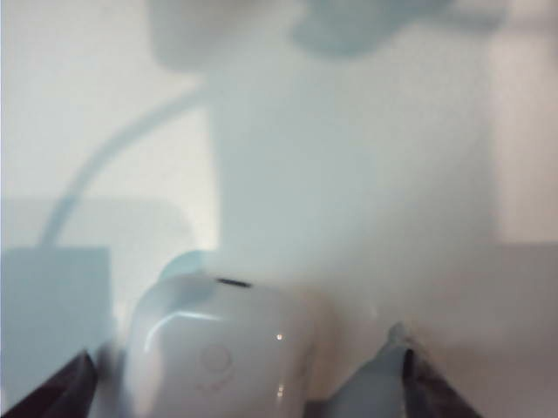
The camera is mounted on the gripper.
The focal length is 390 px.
1. What's the camera depth reading for the spot at pixel column 304, row 101, in mm?
Roughly 87mm.
2. Find the earphone case and give the pixel.
column 219, row 349
3. What depth would a depth sensor at the camera report for the spot at pixel column 484, row 313, in mm?
Roughly 96mm.
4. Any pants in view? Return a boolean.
False
